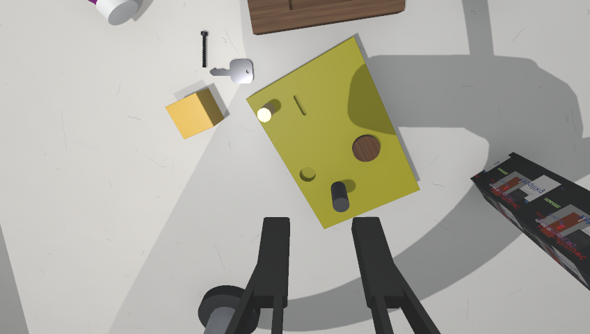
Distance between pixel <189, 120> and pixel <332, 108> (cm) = 14
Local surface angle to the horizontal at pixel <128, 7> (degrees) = 90
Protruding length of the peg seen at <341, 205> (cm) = 4
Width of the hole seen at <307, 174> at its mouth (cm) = 2
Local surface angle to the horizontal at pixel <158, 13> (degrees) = 0
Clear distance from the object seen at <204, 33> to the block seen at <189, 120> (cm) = 2
